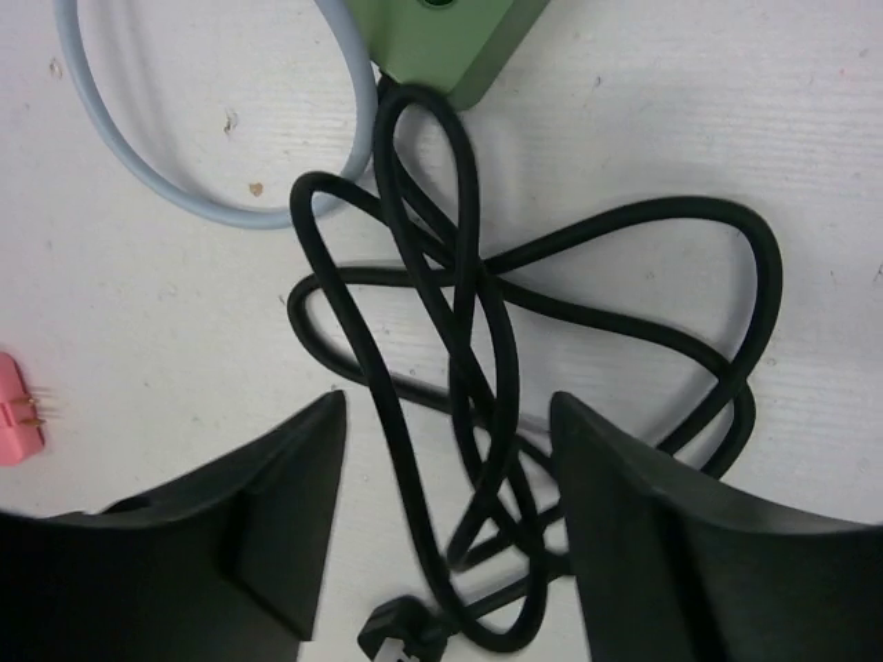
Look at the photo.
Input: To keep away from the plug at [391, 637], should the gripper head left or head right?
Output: right
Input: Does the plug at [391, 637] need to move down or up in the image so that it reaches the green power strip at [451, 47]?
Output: up
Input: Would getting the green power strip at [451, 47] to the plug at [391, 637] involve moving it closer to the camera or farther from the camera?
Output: farther
